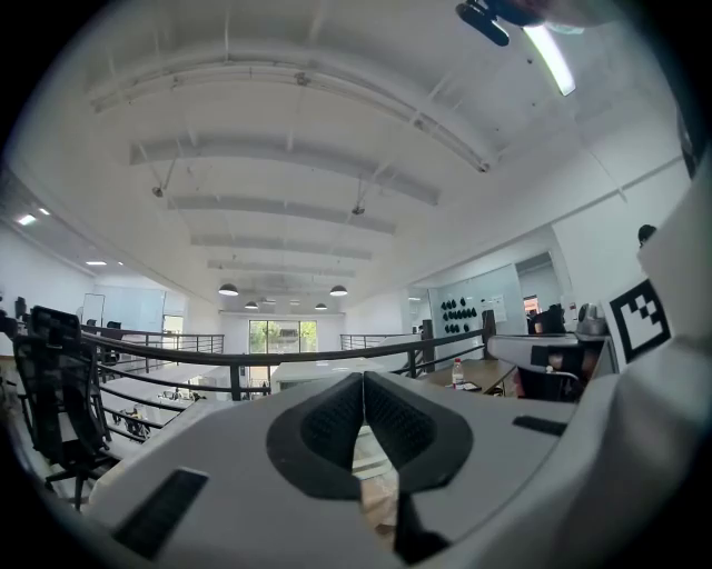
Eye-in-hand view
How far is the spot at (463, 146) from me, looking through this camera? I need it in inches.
63.8 inches
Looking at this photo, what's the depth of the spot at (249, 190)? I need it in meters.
2.590 meters
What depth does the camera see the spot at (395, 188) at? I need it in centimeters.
264.6 centimeters
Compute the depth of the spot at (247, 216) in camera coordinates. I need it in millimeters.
3212 millimeters
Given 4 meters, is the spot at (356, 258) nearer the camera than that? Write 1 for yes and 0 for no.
0
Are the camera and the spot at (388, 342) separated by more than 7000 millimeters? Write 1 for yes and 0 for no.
0
